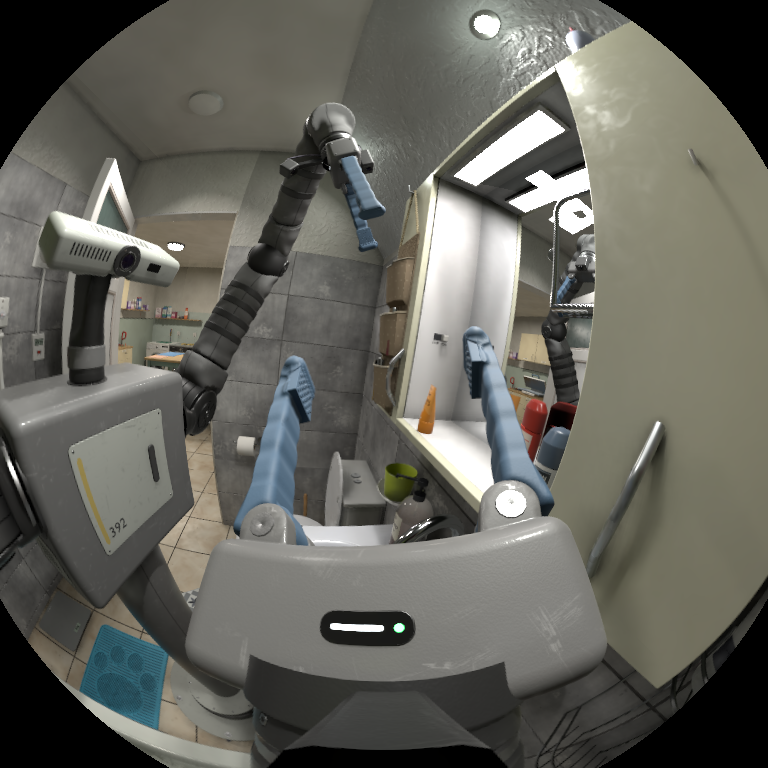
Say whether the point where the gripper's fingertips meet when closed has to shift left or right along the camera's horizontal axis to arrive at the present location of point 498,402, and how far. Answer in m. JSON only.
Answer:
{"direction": "right", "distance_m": 0.048}

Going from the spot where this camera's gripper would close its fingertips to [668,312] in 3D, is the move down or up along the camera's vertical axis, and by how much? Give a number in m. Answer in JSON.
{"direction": "up", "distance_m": 0.032}

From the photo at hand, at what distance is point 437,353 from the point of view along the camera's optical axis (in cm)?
56.2

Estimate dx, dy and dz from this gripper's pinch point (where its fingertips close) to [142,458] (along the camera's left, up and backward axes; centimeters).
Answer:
(34.4, -12.1, -7.9)

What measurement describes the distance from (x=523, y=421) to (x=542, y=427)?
36mm

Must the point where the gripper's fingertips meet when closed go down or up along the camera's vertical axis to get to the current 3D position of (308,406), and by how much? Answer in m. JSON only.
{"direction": "down", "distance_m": 0.028}

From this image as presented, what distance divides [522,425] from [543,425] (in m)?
0.04

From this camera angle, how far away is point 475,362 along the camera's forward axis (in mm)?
133

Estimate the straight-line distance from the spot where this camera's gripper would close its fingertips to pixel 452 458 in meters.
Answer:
0.27

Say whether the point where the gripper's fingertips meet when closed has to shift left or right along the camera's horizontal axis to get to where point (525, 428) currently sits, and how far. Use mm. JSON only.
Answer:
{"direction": "right", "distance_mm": 191}

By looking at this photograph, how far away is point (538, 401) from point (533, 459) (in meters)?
0.08

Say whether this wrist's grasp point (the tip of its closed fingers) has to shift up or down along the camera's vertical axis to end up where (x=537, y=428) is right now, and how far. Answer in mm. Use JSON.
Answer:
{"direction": "down", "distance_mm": 72}

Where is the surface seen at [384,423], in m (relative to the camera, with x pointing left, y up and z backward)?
(-0.002, -0.167, -1.113)

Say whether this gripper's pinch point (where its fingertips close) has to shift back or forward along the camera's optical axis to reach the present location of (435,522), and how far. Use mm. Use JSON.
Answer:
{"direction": "forward", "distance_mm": 173}

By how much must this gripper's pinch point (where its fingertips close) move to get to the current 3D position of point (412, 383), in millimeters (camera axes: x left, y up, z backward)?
(-60, -14, -383)

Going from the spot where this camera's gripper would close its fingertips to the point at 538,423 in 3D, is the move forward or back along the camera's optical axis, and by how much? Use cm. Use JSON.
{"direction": "forward", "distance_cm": 12.2}

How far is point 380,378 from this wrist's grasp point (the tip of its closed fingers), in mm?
432

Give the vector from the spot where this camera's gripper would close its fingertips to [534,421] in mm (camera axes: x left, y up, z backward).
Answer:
(-194, -63, -127)

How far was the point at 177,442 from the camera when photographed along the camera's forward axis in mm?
347

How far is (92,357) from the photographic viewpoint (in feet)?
0.62
